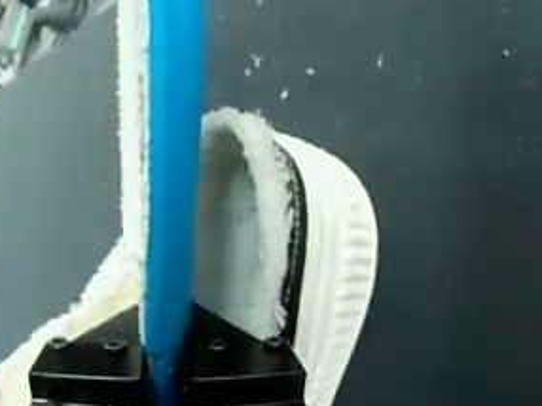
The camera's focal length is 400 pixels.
How far does the spot at pixel (x=389, y=247) sit from the shoe at pixel (x=325, y=249)?
[A] 224 millimetres
[B] 63 millimetres
[C] 118 millimetres
[D] 33 millimetres
Answer: [D]
quick q: the shoe at pixel (x=325, y=249) farther from cam than the spot at pixel (x=0, y=268)?
[A] Yes
[B] No
Answer: [B]
Is the insole at pixel (x=165, y=116) in excess of 90 millimetres from the lens?
[A] No
[B] Yes
Answer: [A]
